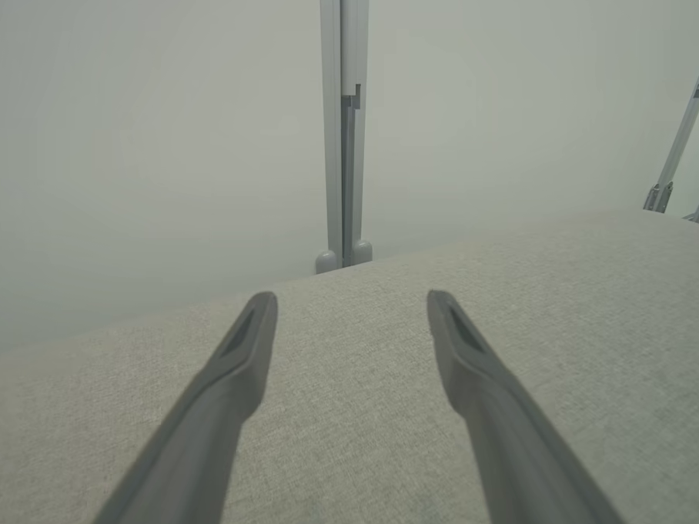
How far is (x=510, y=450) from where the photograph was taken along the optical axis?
59 mm

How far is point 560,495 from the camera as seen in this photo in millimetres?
51

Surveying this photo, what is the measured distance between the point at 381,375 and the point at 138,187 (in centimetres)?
42.5

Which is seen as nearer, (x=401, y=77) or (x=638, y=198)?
(x=401, y=77)

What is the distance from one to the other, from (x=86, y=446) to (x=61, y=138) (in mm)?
390

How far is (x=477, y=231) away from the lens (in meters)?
0.826

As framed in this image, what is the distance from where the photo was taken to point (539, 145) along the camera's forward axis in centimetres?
79.0

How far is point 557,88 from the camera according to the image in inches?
29.23

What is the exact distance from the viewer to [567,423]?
192 mm

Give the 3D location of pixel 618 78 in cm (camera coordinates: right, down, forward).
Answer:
(58.5, -40.1, 80.2)

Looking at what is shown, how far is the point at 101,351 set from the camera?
0.262m

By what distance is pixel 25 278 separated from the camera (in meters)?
0.471

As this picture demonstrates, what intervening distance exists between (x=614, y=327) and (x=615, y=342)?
2.0cm

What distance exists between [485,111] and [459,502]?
68.7 cm

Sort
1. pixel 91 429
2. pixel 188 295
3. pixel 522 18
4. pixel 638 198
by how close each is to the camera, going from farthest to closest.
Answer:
1. pixel 638 198
2. pixel 522 18
3. pixel 188 295
4. pixel 91 429

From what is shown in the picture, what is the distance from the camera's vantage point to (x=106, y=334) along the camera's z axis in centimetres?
28.3

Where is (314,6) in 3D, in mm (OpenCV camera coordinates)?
(-45, -332, 497)

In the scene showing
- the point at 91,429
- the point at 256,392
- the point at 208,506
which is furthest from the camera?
the point at 91,429

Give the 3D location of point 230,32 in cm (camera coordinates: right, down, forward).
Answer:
(-14.5, -28.0, 46.7)

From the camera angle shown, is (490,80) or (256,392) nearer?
(256,392)

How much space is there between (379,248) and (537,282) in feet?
1.397

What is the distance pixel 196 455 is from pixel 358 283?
0.281 metres

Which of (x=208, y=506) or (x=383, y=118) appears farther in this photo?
(x=383, y=118)
